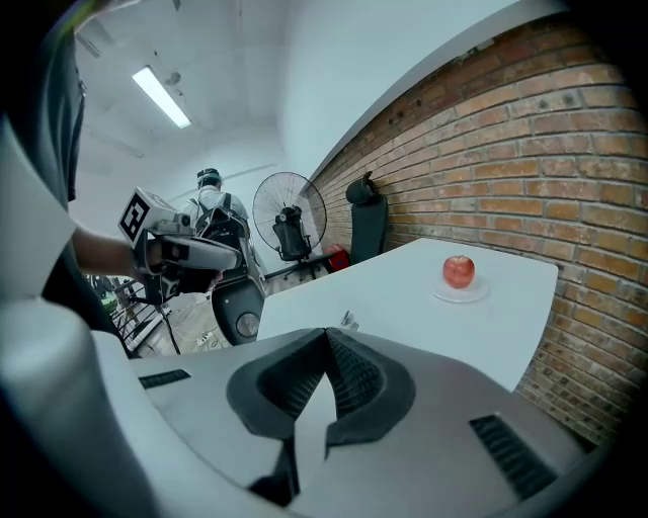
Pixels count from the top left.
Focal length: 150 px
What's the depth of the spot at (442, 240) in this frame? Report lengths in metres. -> Approximately 0.619 metres.
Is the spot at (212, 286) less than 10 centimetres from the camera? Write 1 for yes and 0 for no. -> 0
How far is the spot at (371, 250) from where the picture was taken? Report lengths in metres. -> The camera is 0.889 metres from the spot at (371, 250).
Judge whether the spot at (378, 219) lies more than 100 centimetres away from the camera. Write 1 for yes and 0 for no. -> 0
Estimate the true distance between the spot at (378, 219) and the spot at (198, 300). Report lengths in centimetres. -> approx 380.9 centimetres
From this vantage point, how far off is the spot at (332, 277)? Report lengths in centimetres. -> It's about 60.5 centimetres away.
